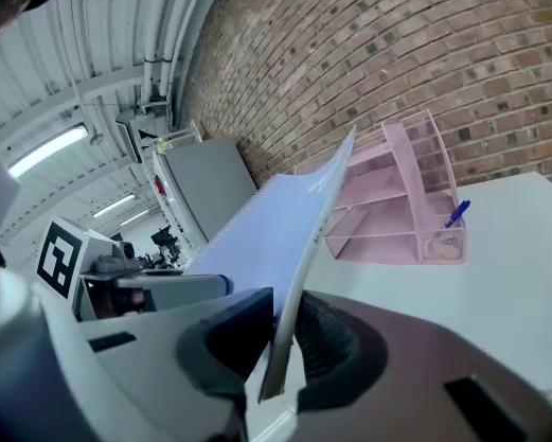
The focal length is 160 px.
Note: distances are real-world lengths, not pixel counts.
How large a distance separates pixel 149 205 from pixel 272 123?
5.15 metres

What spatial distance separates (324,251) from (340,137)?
49.3 centimetres

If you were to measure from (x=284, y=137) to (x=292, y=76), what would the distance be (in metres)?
0.32

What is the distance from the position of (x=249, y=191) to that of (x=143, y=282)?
3.420 ft

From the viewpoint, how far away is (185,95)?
1385 millimetres

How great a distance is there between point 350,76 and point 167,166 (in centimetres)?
100.8

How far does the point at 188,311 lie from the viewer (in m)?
0.07

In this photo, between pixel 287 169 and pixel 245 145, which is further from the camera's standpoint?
pixel 245 145

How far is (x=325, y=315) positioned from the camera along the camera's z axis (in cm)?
7.2

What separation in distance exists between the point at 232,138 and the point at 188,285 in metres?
1.28

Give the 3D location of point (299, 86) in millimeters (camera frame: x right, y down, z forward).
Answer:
(103, -629, 603)

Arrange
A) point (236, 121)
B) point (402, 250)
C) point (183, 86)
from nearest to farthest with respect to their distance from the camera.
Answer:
point (402, 250) < point (236, 121) < point (183, 86)

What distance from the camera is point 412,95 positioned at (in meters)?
0.34

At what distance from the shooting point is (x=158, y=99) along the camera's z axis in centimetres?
132.4

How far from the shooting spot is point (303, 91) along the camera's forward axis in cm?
60.5

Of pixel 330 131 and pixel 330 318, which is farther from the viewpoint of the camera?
pixel 330 131

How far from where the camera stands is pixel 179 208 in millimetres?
842

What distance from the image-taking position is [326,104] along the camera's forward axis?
1.878 ft

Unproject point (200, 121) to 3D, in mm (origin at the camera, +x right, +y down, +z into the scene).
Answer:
(-786, -1011, 1399)

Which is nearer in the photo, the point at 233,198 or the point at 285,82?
the point at 285,82

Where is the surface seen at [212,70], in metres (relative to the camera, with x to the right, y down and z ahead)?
(-0.515, -1.160, 0.912)

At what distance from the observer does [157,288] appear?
106 millimetres

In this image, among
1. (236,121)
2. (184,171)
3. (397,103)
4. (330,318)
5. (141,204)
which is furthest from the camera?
(141,204)
